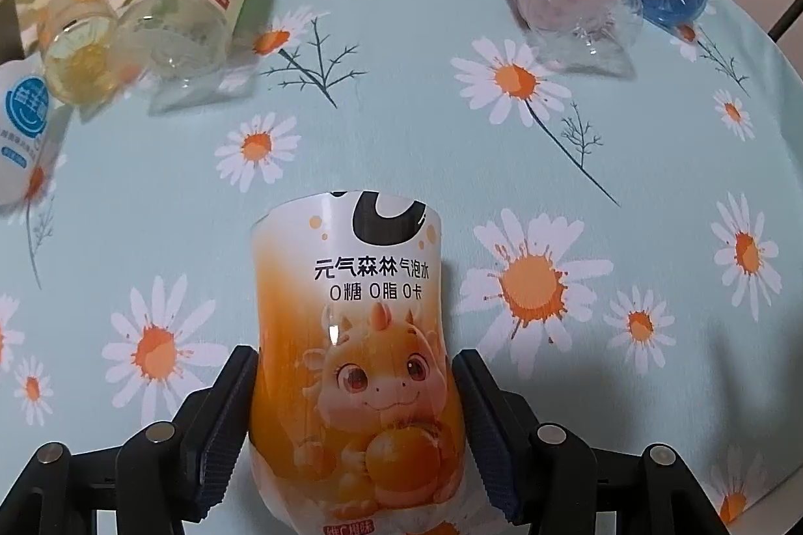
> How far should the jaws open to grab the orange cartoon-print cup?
4.8cm
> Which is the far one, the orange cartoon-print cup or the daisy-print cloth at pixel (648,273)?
the daisy-print cloth
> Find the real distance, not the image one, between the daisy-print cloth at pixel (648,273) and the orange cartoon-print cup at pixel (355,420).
14.0cm
